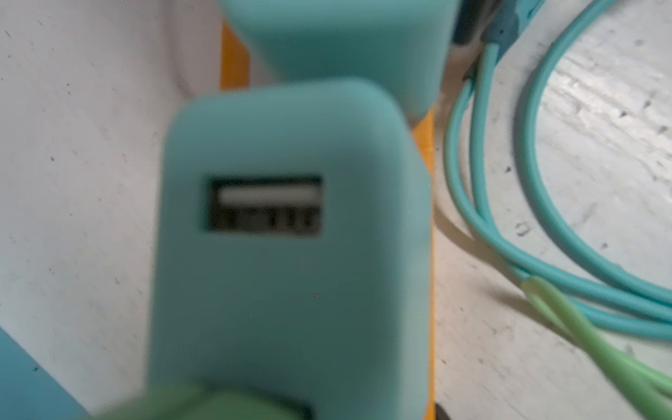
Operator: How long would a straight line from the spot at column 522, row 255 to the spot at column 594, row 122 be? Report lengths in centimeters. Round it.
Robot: 4 centimeters.
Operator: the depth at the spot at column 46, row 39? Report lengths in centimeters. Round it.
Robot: 14 centimeters.
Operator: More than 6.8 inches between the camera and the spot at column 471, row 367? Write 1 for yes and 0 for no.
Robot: 0
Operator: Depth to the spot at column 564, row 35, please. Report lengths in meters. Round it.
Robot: 0.10 meters.
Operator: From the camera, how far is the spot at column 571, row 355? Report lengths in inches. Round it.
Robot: 4 inches.
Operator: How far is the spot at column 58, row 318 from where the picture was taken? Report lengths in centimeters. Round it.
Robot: 13 centimeters.
